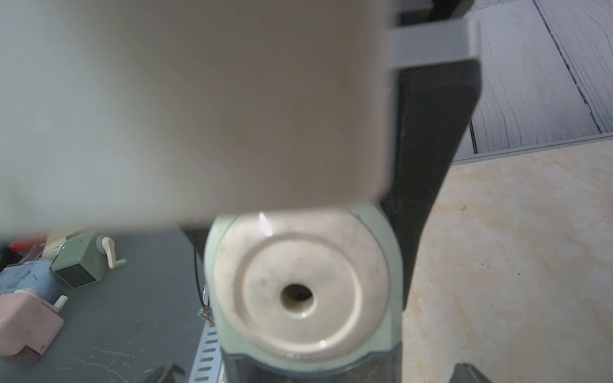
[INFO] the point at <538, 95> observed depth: 20.9 in
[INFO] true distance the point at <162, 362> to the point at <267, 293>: 15.7 in
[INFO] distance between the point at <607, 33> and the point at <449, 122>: 25.4 in
